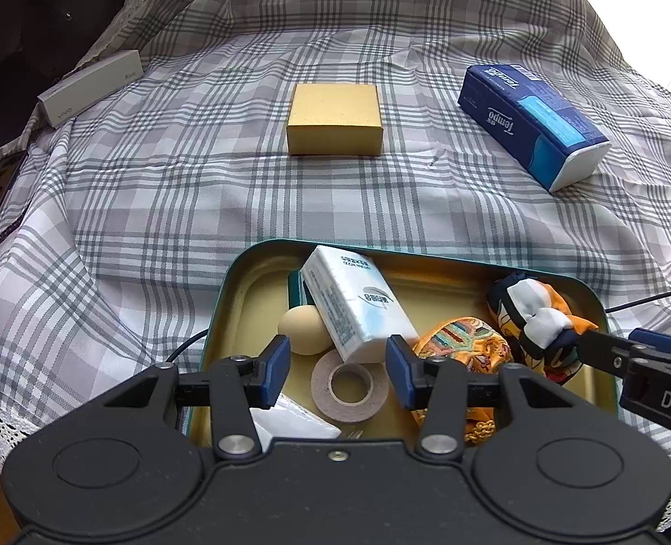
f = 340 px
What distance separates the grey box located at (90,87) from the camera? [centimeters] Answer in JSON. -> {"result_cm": 38.1}
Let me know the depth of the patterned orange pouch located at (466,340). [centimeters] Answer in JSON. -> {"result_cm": 19.6}
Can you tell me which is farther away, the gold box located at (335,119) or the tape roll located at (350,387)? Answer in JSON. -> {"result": "gold box"}
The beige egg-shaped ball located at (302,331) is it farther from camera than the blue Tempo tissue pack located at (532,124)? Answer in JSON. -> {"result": false}
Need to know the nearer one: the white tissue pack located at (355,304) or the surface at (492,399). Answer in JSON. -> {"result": "surface at (492,399)"}
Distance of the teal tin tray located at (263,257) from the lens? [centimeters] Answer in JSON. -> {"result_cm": 24.7}
